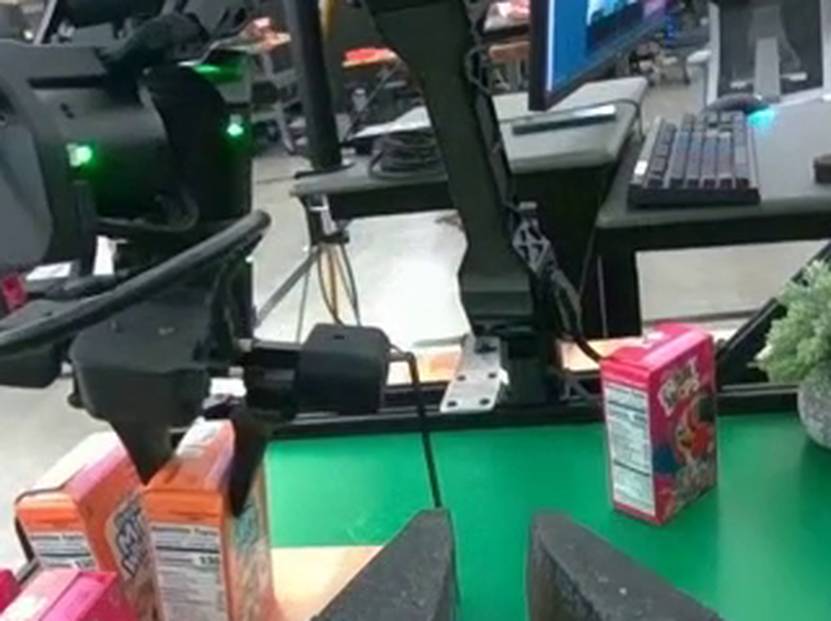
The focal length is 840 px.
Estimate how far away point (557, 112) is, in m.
1.308
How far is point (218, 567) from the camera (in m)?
0.425
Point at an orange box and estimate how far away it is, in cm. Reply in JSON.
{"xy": [81, 516], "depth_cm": 42.5}
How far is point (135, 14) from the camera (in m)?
0.334
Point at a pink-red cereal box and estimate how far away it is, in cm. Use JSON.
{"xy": [661, 368], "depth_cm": 55.1}
